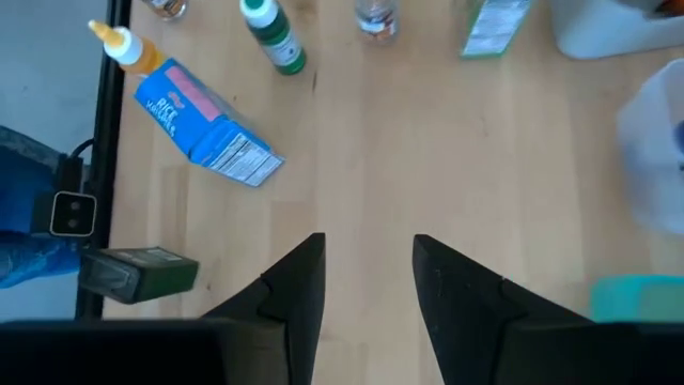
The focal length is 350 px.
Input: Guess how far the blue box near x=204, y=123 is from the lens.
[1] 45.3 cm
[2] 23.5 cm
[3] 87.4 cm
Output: 2
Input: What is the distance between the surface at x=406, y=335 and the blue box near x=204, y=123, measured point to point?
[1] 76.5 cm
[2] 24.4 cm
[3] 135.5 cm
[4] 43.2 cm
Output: 2
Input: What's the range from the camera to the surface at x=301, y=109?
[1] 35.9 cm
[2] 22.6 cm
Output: 1
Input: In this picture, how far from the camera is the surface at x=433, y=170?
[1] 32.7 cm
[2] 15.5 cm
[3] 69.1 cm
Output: 1
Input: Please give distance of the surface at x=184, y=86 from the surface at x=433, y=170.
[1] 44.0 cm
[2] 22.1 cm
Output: 2
